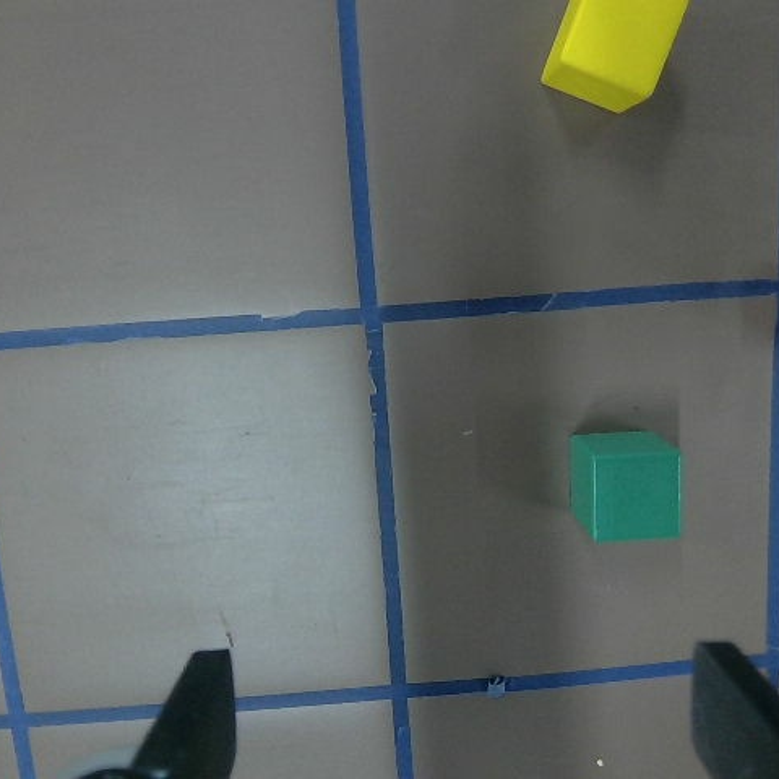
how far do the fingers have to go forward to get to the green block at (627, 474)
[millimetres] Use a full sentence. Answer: The remaining forward travel before the fingers are even with the green block at (627, 474) is 247 mm.
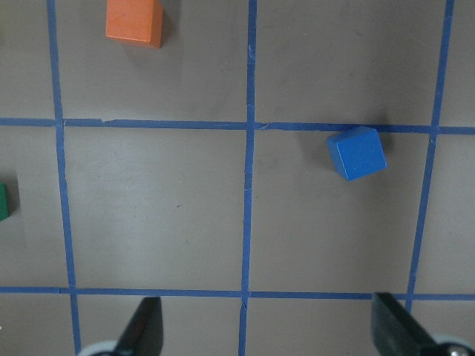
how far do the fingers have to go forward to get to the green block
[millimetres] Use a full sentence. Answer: The remaining forward travel before the fingers are even with the green block is 298 mm.
